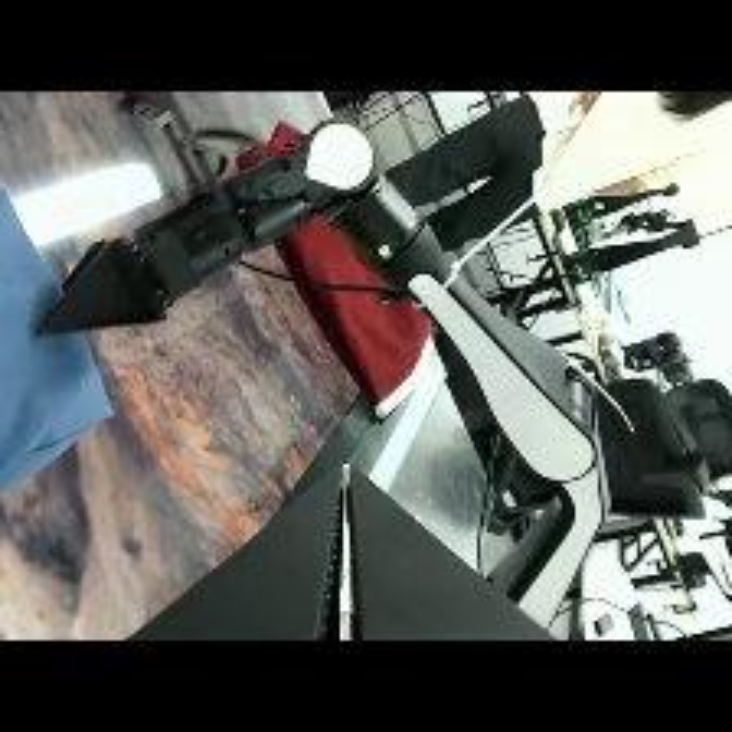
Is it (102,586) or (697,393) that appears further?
(697,393)

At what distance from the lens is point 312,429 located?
0.822m

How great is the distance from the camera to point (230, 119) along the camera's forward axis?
86.9 cm

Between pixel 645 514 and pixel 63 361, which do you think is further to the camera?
pixel 645 514

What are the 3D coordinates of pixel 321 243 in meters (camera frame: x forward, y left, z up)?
(0.865, 0.023, 0.150)

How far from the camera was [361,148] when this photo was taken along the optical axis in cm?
52.1

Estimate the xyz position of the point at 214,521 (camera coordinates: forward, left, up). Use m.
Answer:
(0.646, 0.106, -0.117)

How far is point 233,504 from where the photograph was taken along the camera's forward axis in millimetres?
674

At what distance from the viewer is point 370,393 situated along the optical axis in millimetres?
932

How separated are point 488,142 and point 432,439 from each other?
1383mm

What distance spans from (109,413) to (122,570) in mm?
111

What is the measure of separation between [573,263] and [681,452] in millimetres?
760

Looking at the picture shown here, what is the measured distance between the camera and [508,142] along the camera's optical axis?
86.93 inches

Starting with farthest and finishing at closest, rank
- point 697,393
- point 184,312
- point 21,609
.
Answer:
point 697,393 > point 184,312 > point 21,609

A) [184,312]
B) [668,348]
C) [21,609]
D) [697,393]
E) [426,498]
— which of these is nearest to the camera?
[21,609]

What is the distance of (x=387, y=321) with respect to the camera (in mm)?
910

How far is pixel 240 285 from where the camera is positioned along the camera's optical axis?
2.540 feet

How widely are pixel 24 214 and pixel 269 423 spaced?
299mm

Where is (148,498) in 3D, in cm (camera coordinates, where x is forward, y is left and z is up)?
(58.8, 14.5, -8.9)

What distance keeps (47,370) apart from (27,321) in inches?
1.38

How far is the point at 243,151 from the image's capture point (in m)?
0.876

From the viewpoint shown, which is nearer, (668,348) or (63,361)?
(63,361)

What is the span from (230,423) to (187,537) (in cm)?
12.3
